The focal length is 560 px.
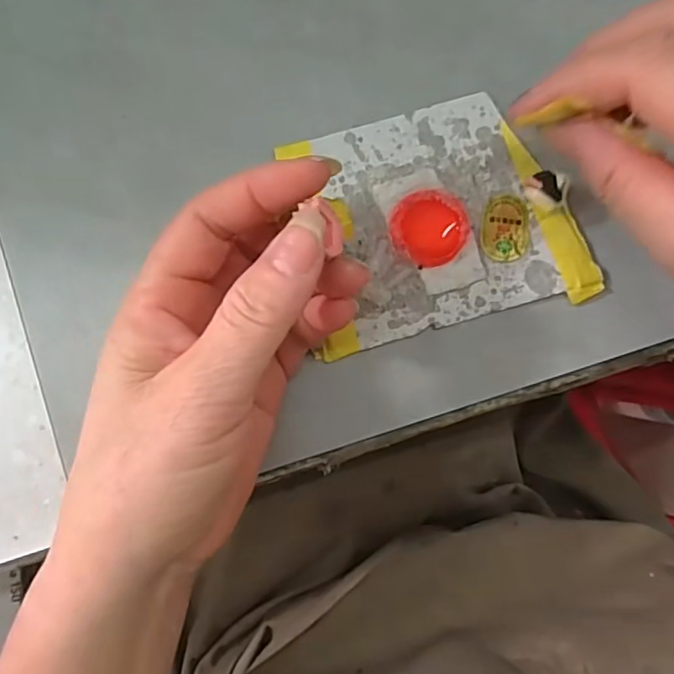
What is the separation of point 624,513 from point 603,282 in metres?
0.218

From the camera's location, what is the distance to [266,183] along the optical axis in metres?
0.171

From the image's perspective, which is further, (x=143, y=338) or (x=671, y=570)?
(x=671, y=570)

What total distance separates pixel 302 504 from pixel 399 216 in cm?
18.0

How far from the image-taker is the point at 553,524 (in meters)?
0.292

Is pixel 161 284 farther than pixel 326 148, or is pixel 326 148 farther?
pixel 326 148

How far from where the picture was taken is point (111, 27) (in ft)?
0.751

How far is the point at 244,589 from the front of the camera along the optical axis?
34.2 cm

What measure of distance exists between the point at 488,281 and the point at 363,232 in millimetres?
54

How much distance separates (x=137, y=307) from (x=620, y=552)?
24.5 cm

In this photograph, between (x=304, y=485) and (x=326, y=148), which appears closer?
(x=326, y=148)

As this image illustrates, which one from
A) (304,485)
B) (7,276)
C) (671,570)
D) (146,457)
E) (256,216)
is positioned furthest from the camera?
(304,485)

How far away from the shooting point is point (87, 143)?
22.5cm

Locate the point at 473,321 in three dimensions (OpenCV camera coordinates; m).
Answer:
(0.055, -0.007, 0.232)

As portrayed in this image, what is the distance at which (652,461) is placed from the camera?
103.2cm

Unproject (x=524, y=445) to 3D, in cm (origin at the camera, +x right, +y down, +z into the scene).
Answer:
(12.9, 7.5, 40.6)

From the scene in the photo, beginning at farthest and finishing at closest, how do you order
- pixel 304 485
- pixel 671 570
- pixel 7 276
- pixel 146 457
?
pixel 304 485, pixel 671 570, pixel 7 276, pixel 146 457

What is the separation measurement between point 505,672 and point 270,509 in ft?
0.479

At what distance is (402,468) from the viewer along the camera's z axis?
32.5 centimetres

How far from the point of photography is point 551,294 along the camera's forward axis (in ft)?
0.765

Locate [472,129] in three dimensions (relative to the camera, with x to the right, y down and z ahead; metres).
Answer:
(0.055, -0.086, 0.234)

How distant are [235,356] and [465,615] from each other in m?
0.197

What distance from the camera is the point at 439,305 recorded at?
0.231m
